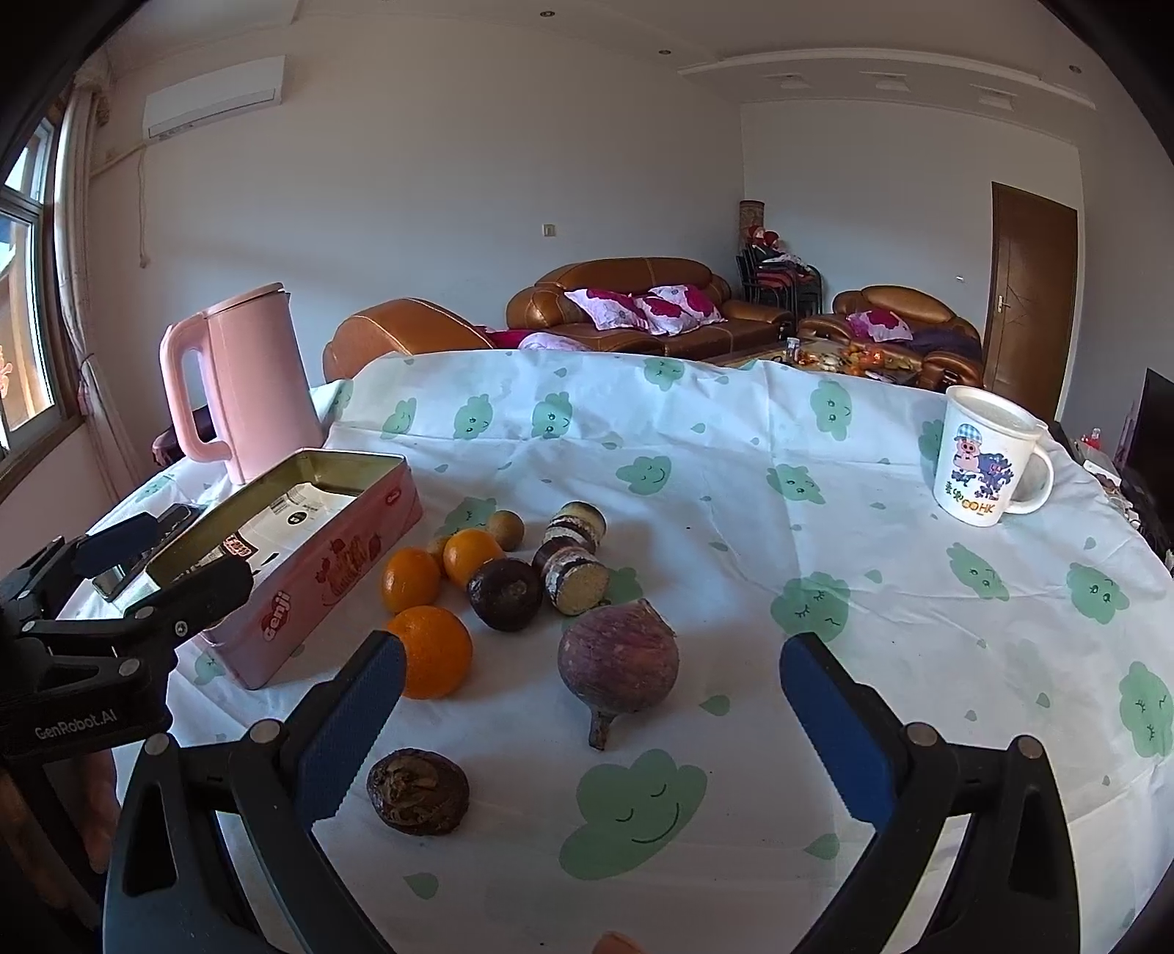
<question>Tell me if the small round brown fruit at pixel (503,591) would slide into a 7 centimeters opening without touching the sides. Yes or no?</question>
<answer>yes</answer>
<question>Which would the camera see as farther away: the pink kettle or the small round brown fruit at pixel (503,591)?</question>
<answer>pink kettle</answer>
